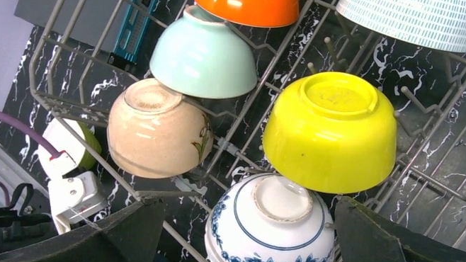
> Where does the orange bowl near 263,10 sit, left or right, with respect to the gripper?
right
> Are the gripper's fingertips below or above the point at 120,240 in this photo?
above
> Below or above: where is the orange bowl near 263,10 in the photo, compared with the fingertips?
above
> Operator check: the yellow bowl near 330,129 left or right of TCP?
right
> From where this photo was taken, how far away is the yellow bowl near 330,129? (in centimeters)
21.2 centimeters
